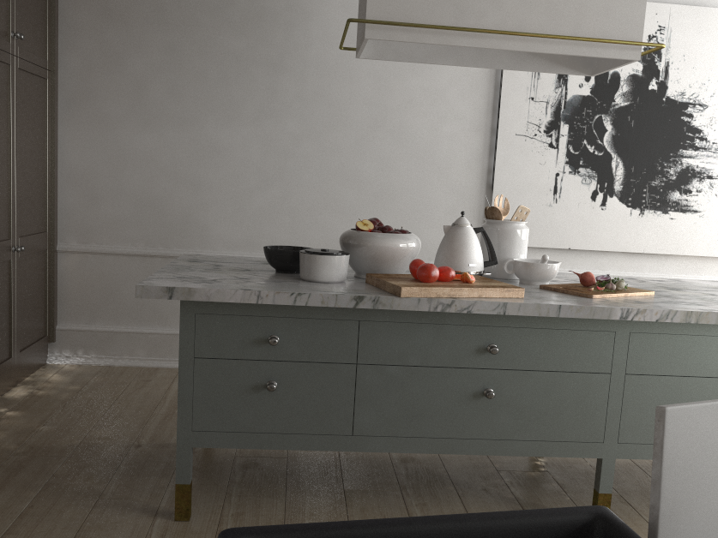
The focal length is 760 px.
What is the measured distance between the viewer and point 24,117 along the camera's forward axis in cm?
351

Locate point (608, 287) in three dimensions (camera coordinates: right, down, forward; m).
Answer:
(0.81, 0.06, 2.46)

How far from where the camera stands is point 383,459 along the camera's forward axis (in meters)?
2.86

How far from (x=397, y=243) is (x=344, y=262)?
192mm

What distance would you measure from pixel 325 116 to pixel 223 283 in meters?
1.99

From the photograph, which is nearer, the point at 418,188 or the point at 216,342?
the point at 216,342

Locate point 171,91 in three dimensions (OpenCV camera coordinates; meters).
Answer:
(-0.96, -0.91, 3.91)

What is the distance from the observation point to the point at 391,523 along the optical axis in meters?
1.00

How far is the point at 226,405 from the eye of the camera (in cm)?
223

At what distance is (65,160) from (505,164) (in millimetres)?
2276

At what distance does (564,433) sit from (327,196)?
2090 mm

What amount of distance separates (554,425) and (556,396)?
92 mm

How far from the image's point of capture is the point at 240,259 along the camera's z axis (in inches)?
113

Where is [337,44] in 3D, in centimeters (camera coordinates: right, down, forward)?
(-11, -115, 395)

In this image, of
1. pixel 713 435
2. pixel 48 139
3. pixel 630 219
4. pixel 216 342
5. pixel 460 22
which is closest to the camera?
pixel 713 435

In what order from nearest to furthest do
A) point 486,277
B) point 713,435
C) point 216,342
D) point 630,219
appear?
point 713,435, point 216,342, point 486,277, point 630,219

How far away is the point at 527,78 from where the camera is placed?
3999 millimetres

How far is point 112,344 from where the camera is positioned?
402 cm

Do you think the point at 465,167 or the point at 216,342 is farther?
the point at 465,167

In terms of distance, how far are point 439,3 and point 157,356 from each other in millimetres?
2472

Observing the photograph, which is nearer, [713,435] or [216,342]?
[713,435]

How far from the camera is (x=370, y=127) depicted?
4009 millimetres

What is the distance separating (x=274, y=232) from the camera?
13.2 ft
